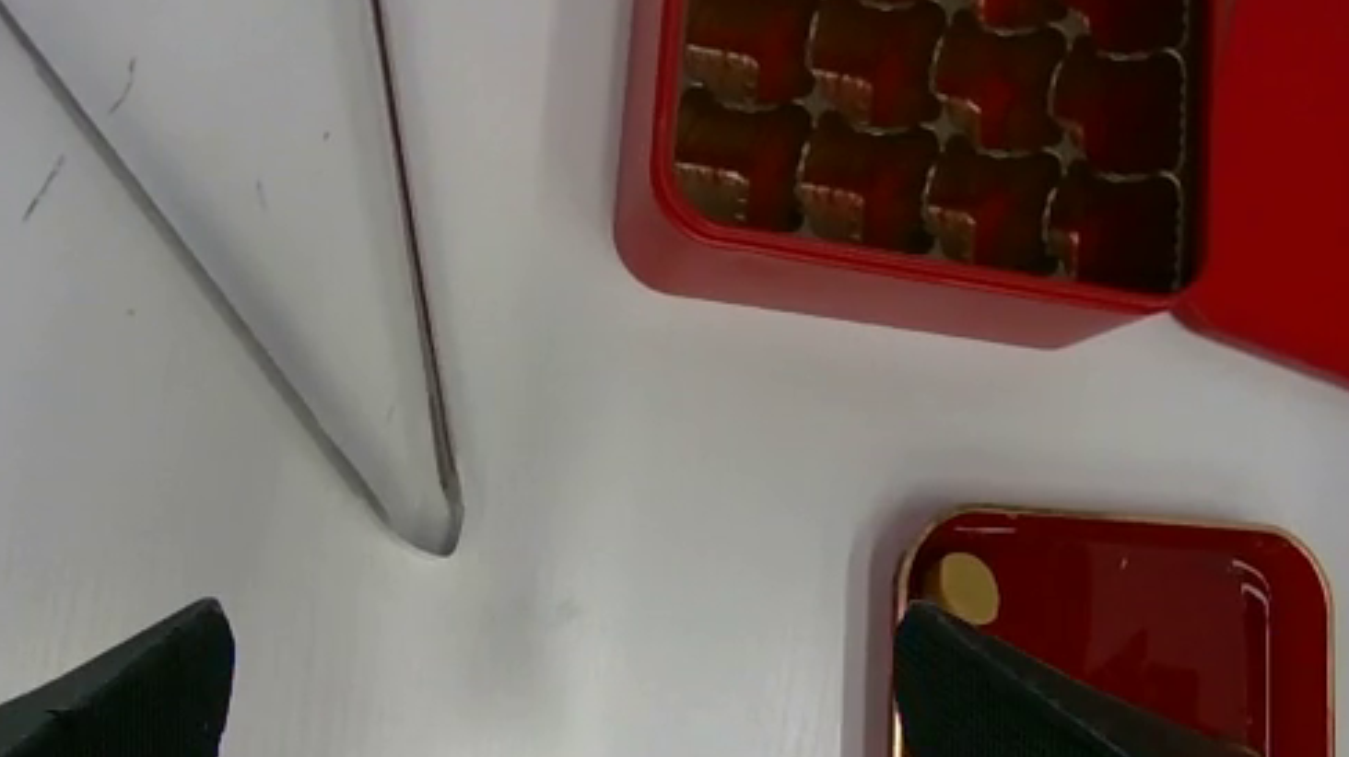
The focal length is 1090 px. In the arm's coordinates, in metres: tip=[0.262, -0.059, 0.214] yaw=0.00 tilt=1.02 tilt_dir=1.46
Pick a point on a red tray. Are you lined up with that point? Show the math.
Red tray: pixel (1187, 620)
Going straight down, the gripper lands at: (452, 650)
Offset right in the picture ≈ 0.264 m
Offset up in the picture ≈ 0.010 m
Picture right, in the arm's axes = (cos(yaw), sin(yaw)) = (cos(0.00), sin(0.00)) = (1.000, 0.000)
Picture up, in the arm's axes = (-sin(yaw), cos(yaw)) = (0.000, 1.000)
Move = offset right × picture right + offset up × picture up = 0.264 × (1.000, 0.000) + 0.010 × (0.000, 1.000) = (0.264, 0.010) m
Target = tip + move = (0.262, -0.059) + (0.264, 0.010) = (0.526, -0.049) m
Distance to move = √(0.264² + 0.010²) = 0.264 m
Lined up (within 0.02 m)? 0.264 ≥ 0.02, so no
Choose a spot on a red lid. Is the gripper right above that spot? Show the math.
Red lid: pixel (1336, 274)
Going straight down, the gripper lands at: (452, 650)
Offset right in the picture ≈ 0.337 m
Offset up in the picture ≈ 0.144 m
Picture right, in the arm's axes = (cos(yaw), sin(yaw)) = (cos(0.00), sin(0.00)) = (1.000, 0.000)
Picture up, in the arm's axes = (-sin(yaw), cos(yaw)) = (0.000, 1.000)
Move = offset right × picture right + offset up × picture up = 0.337 × (1.000, 0.000) + 0.144 × (0.000, 1.000) = (0.337, 0.144) m
Target = tip + move = (0.262, -0.059) + (0.337, 0.144) = (0.599, 0.085) m
Distance to move = √(0.337² + 0.144²) = 0.366 m
Lined up (within 0.02 m)? 0.366 ≥ 0.02, so no
